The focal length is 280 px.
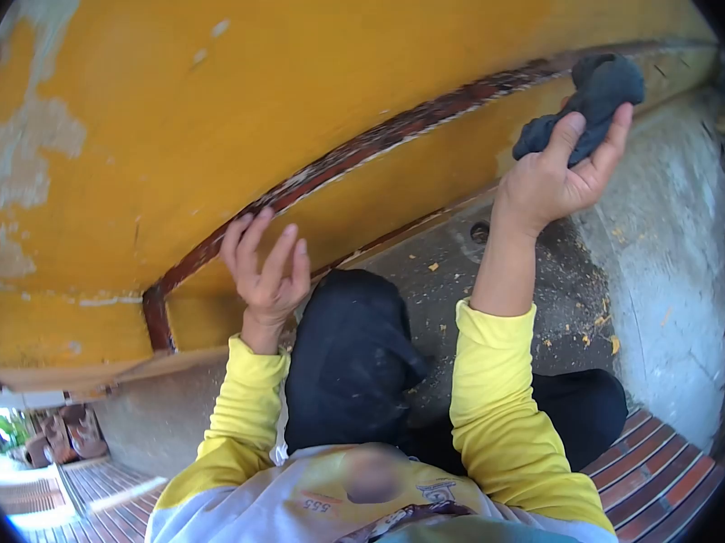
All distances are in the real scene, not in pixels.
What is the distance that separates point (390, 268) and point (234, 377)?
16.70 inches

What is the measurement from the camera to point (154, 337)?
32.1cm

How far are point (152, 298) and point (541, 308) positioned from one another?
741 millimetres

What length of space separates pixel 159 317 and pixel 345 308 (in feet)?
0.975

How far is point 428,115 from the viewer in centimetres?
23.2

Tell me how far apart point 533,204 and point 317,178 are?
7.92 inches

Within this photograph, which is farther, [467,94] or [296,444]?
[296,444]

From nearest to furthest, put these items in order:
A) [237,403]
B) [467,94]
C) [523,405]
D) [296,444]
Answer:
1. [467,94]
2. [523,405]
3. [237,403]
4. [296,444]

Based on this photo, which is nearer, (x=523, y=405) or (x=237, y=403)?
(x=523, y=405)

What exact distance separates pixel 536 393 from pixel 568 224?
1.440 feet

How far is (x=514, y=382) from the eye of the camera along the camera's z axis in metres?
0.250

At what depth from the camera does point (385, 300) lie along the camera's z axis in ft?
0.976

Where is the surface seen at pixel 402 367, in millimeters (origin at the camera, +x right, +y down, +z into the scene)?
(50, 119, 330)

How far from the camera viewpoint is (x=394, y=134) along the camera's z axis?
0.243 meters

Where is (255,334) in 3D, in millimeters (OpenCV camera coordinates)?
(-134, 80, 329)

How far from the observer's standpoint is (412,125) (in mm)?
238

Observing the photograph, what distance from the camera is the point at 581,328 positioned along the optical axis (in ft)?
1.577

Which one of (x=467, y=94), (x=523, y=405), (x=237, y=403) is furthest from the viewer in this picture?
(x=237, y=403)

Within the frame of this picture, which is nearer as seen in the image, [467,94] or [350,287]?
[467,94]

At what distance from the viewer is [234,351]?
0.330m

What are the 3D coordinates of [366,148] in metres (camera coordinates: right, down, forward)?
(0.005, -0.119, 0.252)

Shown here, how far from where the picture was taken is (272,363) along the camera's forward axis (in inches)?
13.32

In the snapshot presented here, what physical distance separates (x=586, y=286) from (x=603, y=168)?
18.90 inches
